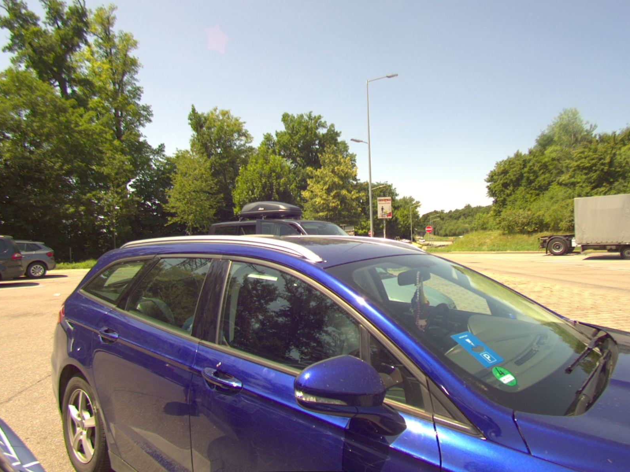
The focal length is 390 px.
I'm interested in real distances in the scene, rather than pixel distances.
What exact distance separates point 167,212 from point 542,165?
4414 cm

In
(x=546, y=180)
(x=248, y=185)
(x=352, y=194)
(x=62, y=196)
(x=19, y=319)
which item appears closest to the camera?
(x=19, y=319)

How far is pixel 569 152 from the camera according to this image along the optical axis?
4394cm

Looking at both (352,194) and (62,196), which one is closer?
(352,194)

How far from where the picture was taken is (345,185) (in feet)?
80.5

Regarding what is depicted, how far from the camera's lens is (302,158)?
70902 mm

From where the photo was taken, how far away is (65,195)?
25.9 meters

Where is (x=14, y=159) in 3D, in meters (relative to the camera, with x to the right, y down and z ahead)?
(-17.15, -4.24, 22.19)

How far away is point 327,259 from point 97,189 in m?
33.4

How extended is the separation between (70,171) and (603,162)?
42.3m

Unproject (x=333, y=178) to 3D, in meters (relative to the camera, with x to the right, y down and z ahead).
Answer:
(1.10, -3.41, 23.89)

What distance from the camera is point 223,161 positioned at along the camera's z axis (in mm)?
51515

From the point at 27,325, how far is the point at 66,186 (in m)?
24.1

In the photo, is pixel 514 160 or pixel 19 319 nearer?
pixel 19 319

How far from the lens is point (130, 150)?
35.4 metres

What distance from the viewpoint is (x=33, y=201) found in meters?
24.3

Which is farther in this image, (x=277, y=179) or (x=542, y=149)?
(x=542, y=149)

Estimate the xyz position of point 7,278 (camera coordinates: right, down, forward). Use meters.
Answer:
(-10.22, 1.37, 12.94)

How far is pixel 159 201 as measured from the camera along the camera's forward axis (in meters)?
37.2

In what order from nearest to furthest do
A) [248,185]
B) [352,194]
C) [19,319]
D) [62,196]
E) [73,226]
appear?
[19,319], [352,194], [62,196], [73,226], [248,185]

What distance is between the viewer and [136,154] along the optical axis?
120ft

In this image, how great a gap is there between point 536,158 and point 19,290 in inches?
2084

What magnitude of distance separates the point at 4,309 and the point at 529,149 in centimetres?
5433
